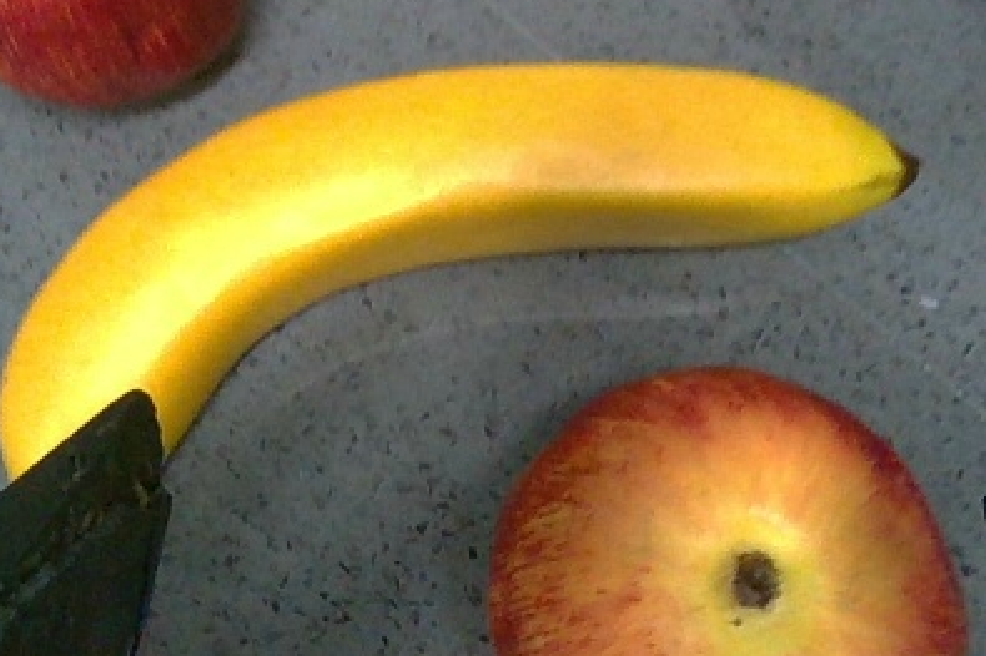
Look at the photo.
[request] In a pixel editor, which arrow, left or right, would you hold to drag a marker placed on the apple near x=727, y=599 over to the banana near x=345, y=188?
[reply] Left
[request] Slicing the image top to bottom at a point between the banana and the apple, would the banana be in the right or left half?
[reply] Left
